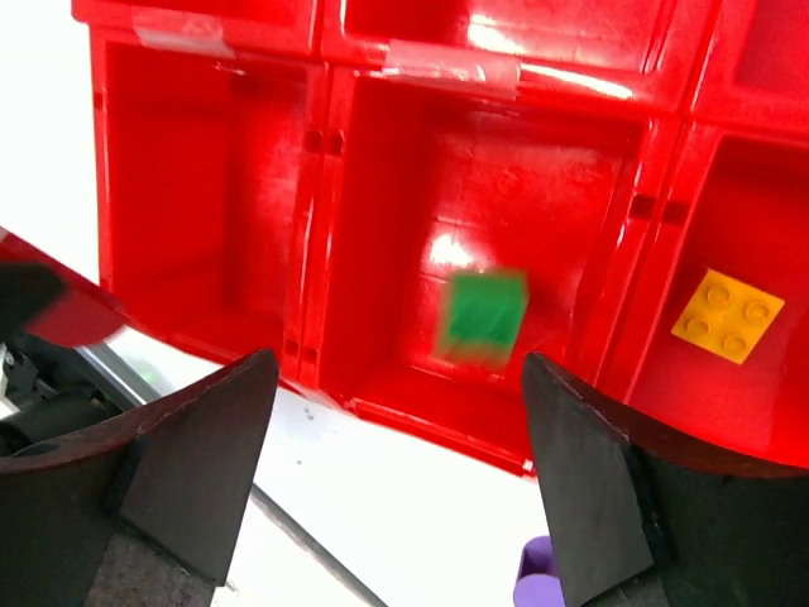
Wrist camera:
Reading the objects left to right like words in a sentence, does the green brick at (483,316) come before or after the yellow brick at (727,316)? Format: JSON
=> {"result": "before"}
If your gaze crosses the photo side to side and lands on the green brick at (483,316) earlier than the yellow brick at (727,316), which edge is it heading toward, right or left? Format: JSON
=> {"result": "right"}
